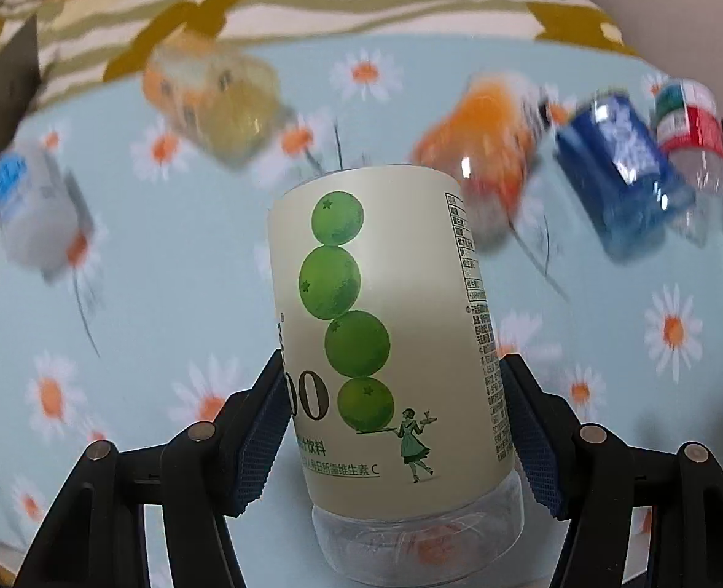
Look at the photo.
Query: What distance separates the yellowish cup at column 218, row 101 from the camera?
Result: Roughly 17.5 cm from the viewpoint.
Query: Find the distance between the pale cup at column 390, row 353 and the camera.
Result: The pale cup at column 390, row 353 sits about 8.0 cm away.
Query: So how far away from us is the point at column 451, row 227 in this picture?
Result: It's roughly 9.1 cm from the lens.
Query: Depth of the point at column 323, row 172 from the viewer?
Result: 22.1 cm from the camera.
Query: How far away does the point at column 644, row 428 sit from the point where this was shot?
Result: Estimated at 17.8 cm.
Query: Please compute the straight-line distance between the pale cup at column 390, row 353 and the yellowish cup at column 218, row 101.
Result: Looks like 17.1 cm.
